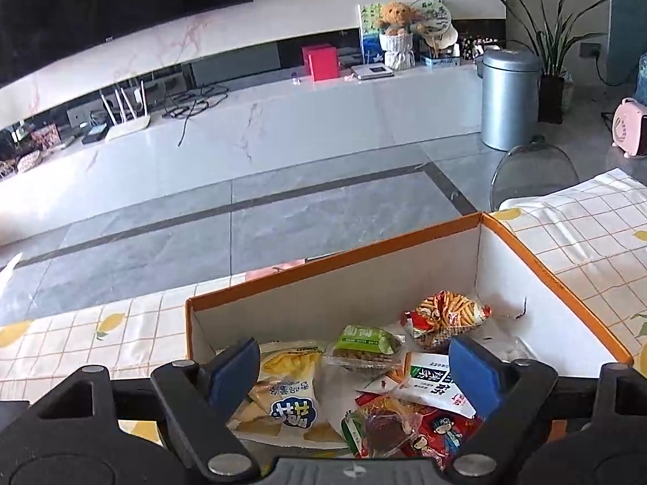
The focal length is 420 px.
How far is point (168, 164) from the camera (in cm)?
149.4
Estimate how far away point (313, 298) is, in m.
0.368
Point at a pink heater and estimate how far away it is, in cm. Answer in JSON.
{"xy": [632, 128], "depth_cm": 143.0}
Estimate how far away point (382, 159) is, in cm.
161.8
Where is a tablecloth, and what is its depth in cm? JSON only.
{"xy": [604, 229], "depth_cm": 51.7}
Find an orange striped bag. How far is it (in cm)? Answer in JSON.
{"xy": [450, 313], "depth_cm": 36.2}
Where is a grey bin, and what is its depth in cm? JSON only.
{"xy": [509, 98], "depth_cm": 147.4}
